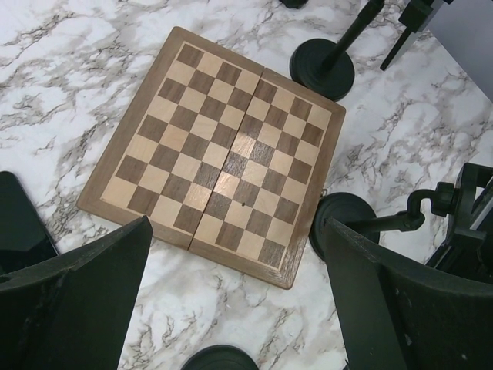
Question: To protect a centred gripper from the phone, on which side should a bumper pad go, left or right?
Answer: left

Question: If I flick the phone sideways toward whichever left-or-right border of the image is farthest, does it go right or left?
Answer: right

